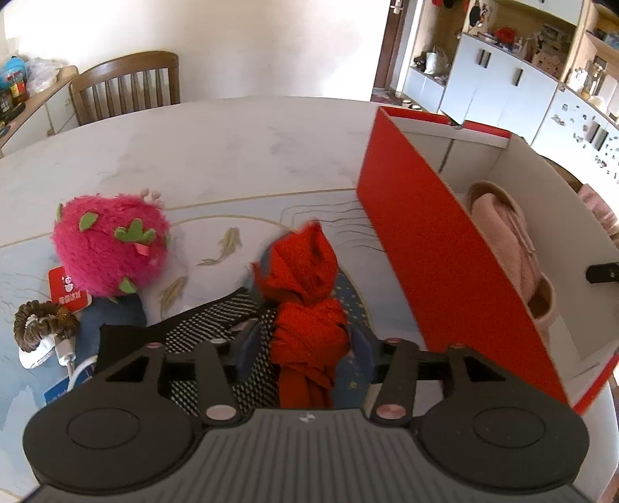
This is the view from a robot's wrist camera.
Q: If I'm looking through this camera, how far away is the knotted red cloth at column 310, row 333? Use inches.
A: I'd estimate 5.7 in.
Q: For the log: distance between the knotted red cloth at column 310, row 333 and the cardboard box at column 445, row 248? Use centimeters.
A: I get 12.1 cm.
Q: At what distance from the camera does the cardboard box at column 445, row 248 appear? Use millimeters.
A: About 196 mm.
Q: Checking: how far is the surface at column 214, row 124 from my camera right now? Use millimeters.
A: I'd estimate 444 mm.
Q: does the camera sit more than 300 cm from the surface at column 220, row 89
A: No
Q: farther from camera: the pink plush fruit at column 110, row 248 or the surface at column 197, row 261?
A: The surface at column 197, row 261.
